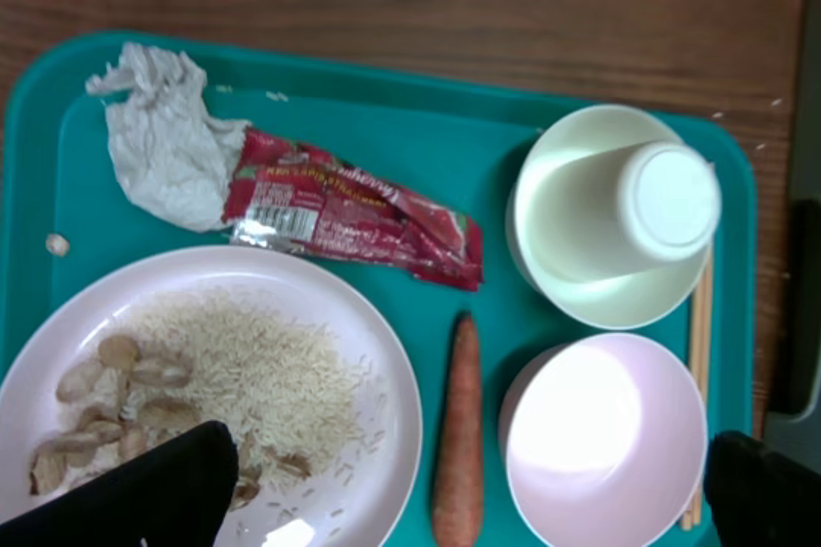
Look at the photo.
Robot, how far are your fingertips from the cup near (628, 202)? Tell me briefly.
That's about 156 mm.
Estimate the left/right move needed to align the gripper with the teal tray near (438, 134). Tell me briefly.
20 mm left or so.
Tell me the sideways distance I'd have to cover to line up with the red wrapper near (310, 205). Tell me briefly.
From here, 79 mm left.
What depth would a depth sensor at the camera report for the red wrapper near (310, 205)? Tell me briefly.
It's about 242 mm away.
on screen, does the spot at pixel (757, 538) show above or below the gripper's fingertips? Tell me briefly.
The spot at pixel (757, 538) appears below the gripper's fingertips in the picture.
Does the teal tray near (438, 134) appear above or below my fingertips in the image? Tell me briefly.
In the image, the teal tray near (438, 134) is above the fingertips.
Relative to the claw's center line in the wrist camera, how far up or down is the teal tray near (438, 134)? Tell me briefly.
You need 20 mm up.
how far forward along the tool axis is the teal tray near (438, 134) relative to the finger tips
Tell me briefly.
Estimated 218 mm.
